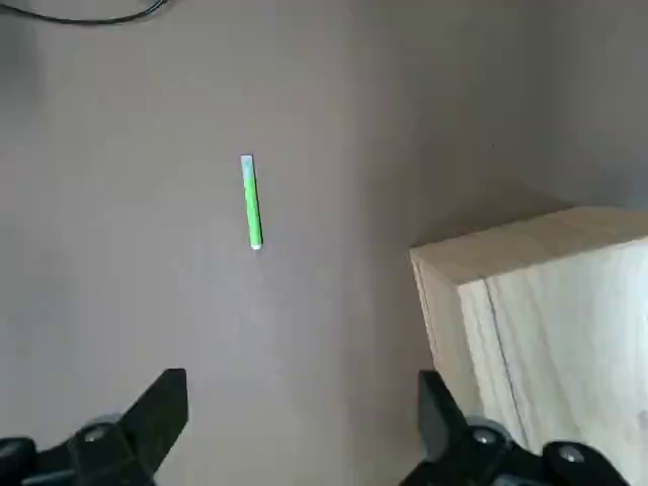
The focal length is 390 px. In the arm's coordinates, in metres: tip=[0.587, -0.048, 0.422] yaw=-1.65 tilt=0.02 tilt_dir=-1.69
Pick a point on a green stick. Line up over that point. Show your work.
Green stick: at (251, 200)
Spot straight below the gripper: (318, 246)
Gap right in the picture ~ -0.095 m
Gap up in the picture ~ 0.067 m
Picture right, in the arm's axes = (cos(yaw), sin(yaw)) = (cos(-1.65), sin(-1.65)) = (-0.079, -0.997)
Picture up, in the arm's axes = (-sin(yaw), cos(yaw)) = (0.997, -0.079)
Move = gap right * picture right + gap up * picture up = -0.095 * (-0.079, -0.997) + 0.067 * (0.997, -0.079) = (0.074, 0.089) m
New position = tip + move = (0.587, -0.048) + (0.074, 0.089) = (0.661, 0.041) m
Length of the move = sqrt(0.074**2 + 0.089**2) = 0.116 m
Lined up already (within 0.02 m)? 0.116 >= 0.02, so no
